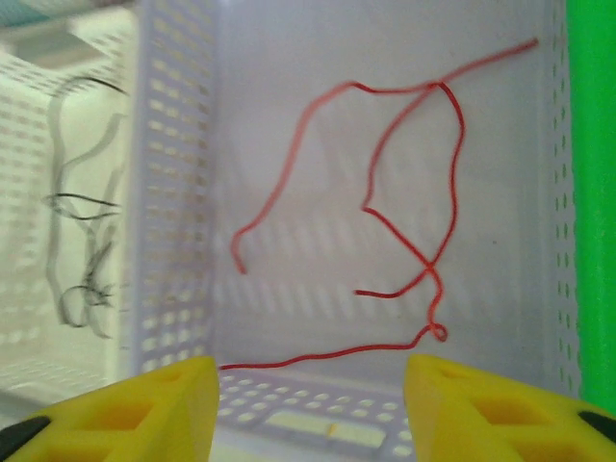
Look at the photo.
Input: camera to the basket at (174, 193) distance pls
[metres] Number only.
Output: 0.274
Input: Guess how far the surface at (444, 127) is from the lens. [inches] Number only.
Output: 9.6
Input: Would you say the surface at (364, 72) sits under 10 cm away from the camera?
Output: no
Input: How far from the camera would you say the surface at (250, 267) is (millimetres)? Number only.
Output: 298
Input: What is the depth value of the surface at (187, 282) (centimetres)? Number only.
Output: 28.2
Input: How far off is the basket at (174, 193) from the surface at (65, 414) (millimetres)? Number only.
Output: 223
